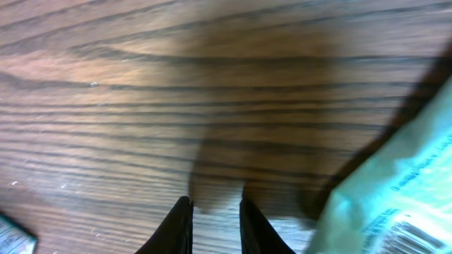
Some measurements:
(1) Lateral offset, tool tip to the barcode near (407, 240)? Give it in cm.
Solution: Probably 6 cm to the right.
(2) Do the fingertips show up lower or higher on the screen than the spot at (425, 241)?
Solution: In the photo, the fingertips appear higher than the spot at (425, 241).
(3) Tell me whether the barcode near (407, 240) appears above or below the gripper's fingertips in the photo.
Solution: The barcode near (407, 240) appears below the gripper's fingertips in the photo.
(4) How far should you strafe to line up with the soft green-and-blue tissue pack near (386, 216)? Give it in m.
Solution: Looks like 0.06 m to the right.
